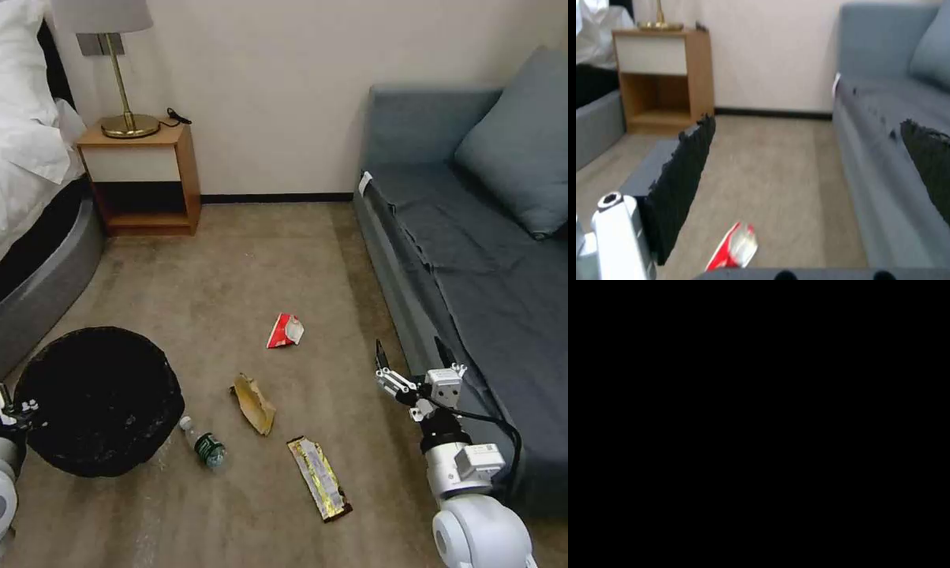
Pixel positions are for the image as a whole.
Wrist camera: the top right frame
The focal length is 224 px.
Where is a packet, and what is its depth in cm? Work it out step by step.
Location: (734, 246)
Edges: (720, 242), (750, 261)
Size in the image = sqrt((750 - 720)**2 + (261 - 242)**2) = 36 px
Physical size ~ 10.0 cm
Distance from the camera = focal length * physical size / size in the image = 224 * 10.0 / 36 = 62.2 cm
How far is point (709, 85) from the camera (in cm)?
143.5
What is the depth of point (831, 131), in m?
1.40
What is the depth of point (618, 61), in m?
1.16
